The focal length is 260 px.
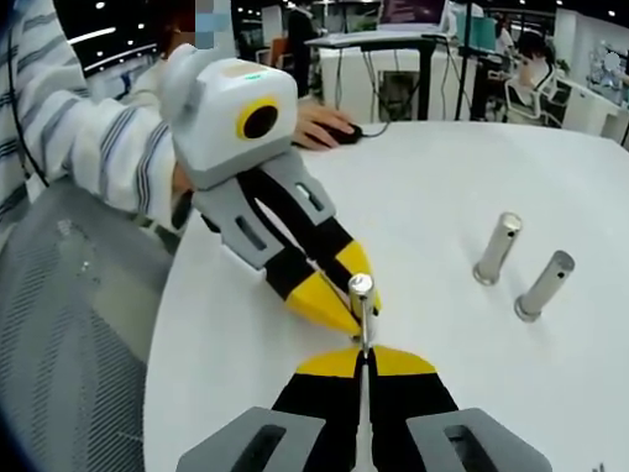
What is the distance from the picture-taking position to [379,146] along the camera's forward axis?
0.376m

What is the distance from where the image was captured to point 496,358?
138 mm

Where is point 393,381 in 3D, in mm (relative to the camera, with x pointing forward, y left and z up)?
(76, -25, -50)

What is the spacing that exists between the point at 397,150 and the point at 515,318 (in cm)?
28.9

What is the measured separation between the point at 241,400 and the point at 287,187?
0.151 meters

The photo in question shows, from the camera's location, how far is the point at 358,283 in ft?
0.437

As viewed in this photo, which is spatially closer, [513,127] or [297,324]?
[297,324]

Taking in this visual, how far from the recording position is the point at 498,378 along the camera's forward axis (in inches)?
5.01

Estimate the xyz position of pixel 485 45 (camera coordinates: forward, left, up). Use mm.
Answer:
(1075, -1022, 1246)

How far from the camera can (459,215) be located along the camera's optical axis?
24.7cm

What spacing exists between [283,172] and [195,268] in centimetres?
14.5

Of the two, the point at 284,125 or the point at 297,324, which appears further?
the point at 297,324

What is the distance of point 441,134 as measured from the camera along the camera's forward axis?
15.51 inches

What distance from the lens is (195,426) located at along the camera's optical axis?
137 mm

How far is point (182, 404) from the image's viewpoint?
5.92 inches

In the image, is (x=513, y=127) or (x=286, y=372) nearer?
(x=286, y=372)

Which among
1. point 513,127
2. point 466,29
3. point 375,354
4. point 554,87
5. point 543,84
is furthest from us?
point 554,87

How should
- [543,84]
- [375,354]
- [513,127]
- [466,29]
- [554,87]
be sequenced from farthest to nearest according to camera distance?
1. [554,87]
2. [543,84]
3. [466,29]
4. [513,127]
5. [375,354]

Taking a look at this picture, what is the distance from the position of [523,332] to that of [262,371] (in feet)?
0.652

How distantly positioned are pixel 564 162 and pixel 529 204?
221 millimetres

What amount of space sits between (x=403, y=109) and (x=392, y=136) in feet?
7.112

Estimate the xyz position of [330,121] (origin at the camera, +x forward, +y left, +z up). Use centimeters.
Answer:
(38.6, -2.1, 18.0)

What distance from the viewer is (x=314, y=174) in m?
0.338
